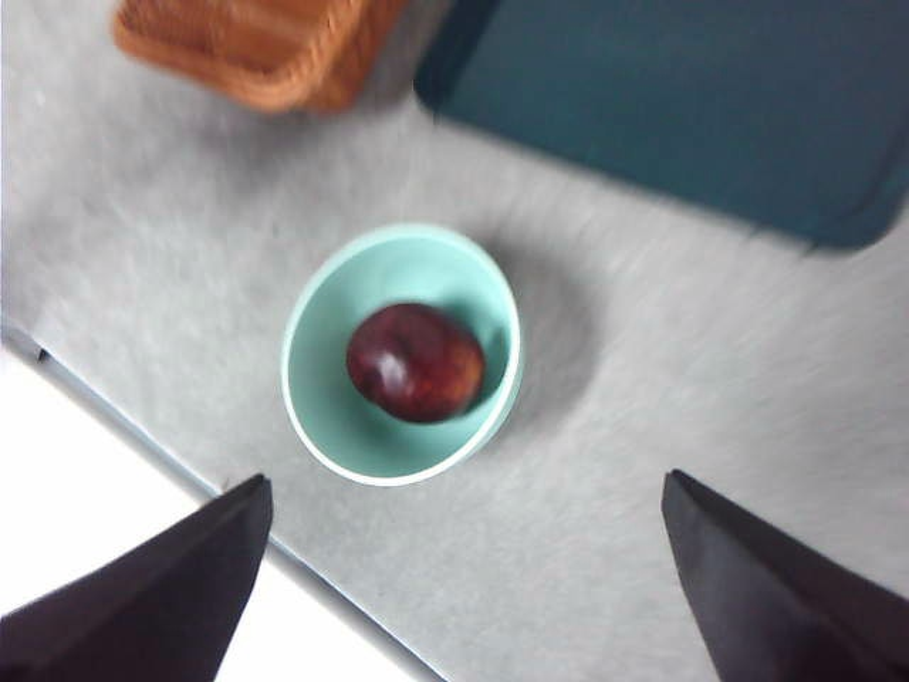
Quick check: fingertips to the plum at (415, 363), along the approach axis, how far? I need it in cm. 15.9 cm along the approach axis.
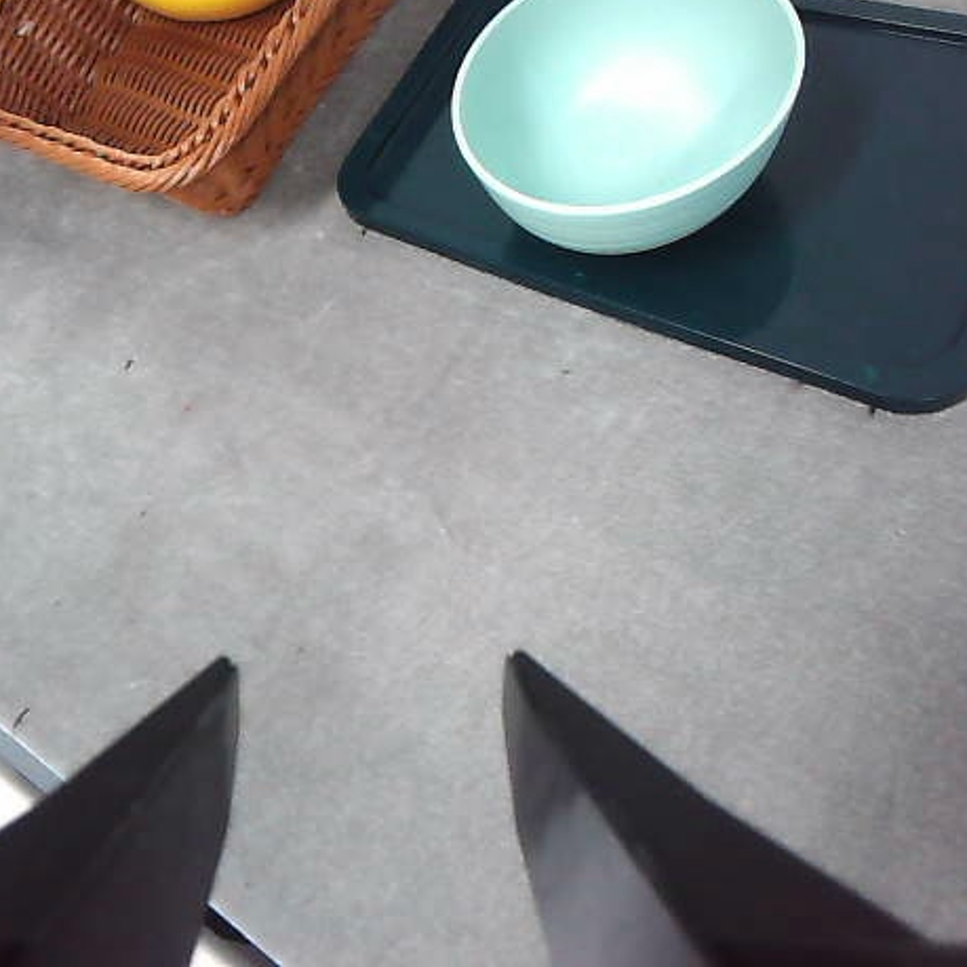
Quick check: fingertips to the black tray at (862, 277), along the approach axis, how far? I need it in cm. 23.0 cm along the approach axis.
